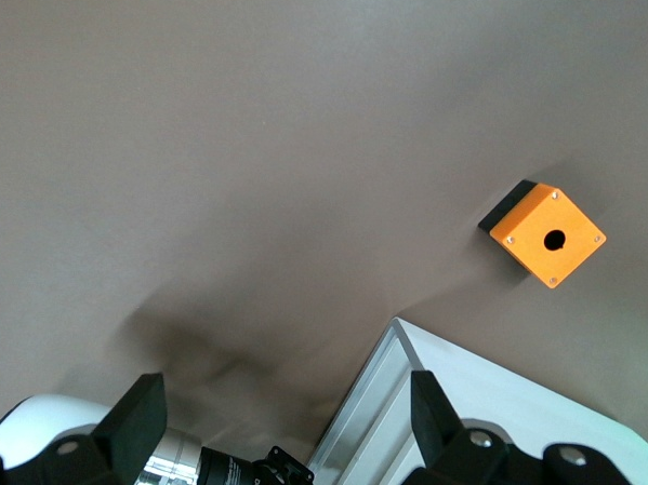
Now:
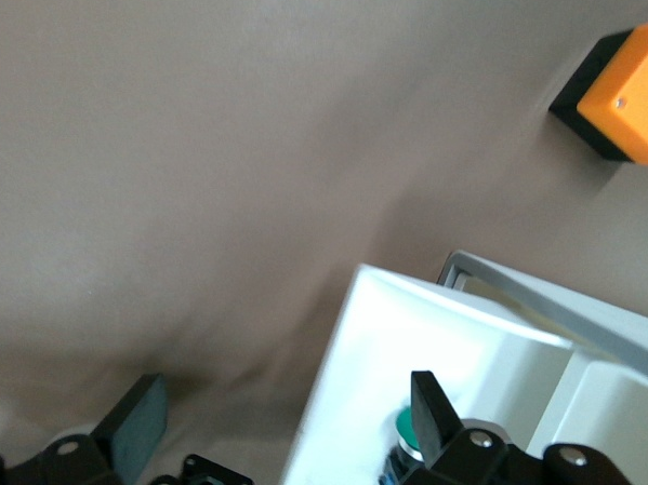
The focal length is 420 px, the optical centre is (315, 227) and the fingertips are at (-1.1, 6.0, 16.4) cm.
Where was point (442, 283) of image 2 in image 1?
[380, 342]
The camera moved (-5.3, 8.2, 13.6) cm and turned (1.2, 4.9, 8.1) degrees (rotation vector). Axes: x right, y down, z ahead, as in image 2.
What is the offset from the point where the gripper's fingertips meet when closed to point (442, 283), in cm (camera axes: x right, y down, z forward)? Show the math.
Match in image 1: (380, 342)
Lens distortion: small
Corrected for the turn = (380, 342) rotated by (-1.2, -4.9, -8.1) degrees = (360, 342)
Shift in x = 360 - 442 = -82 px
Pixels from centre = 360 - 315 = 45 px
Depth = (focal length × move right - pixels from centre × move ahead) / shift = (420 × (-5.3) - 45 × 13.6) / (-82) = (-2226 - 612) / (-82) = -2838 / (-82) = 34.6 cm
Right of the camera ≈ 10.6 cm
Down from the camera ≈ 4.7 cm
Offset = (right, down, depth) - fingertips = (10.6, 4.7, 34.6) - (-1.1, 6.0, 16.4) = (11.7, -1.3, 18.2) cm
Would the fingertips close on that exact spot? no
